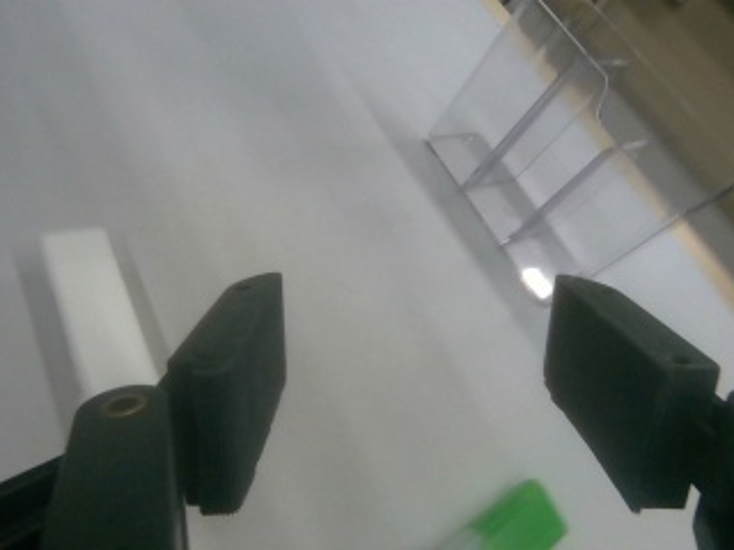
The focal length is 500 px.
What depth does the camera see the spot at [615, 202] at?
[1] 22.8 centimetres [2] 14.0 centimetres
1
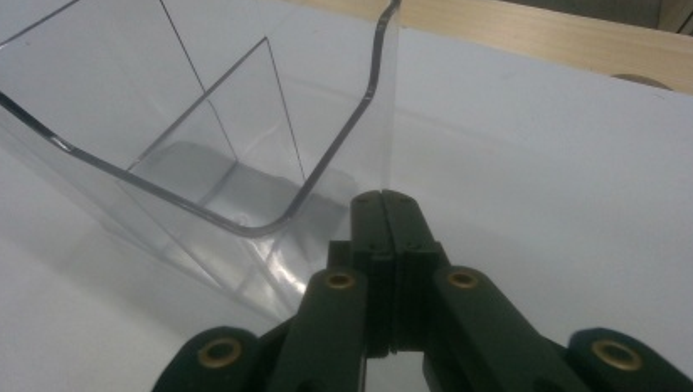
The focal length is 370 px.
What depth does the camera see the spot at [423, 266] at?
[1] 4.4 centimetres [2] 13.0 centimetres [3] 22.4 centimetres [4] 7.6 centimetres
4
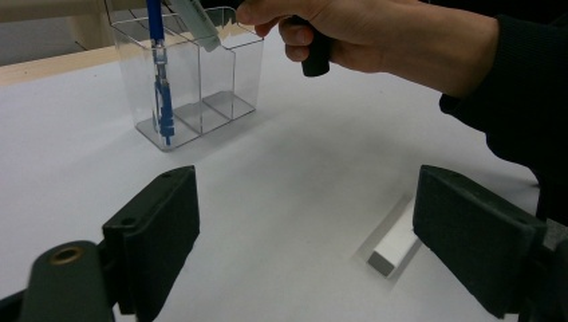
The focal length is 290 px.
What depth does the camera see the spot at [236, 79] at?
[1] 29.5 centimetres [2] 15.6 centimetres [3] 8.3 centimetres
1
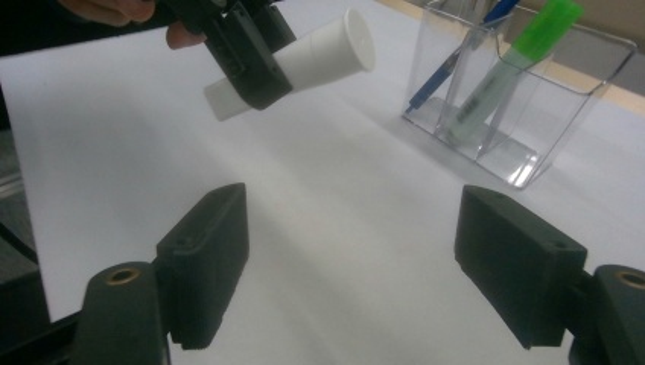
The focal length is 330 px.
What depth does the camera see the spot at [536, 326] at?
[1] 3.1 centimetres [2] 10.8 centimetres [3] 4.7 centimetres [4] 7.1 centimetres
4
